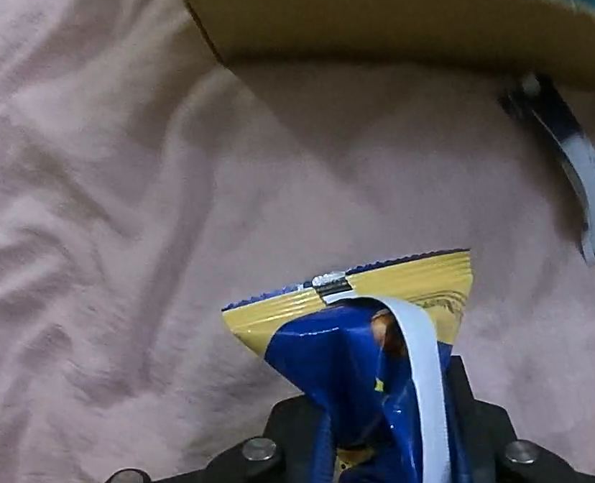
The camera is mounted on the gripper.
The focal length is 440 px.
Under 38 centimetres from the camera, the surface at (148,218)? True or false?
True.

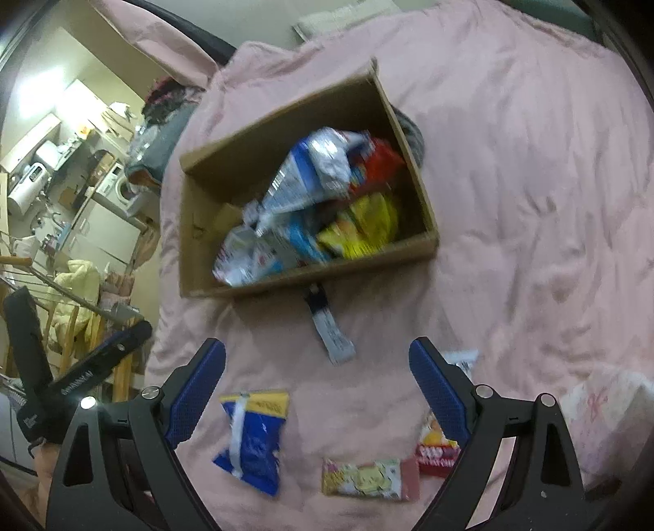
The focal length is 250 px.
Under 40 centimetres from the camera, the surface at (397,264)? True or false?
True.

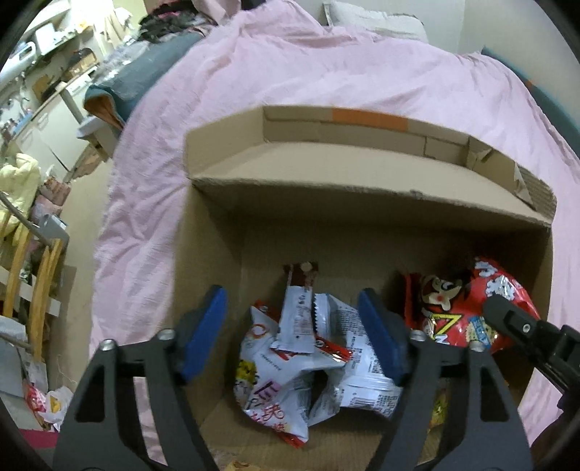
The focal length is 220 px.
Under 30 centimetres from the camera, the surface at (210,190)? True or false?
True.

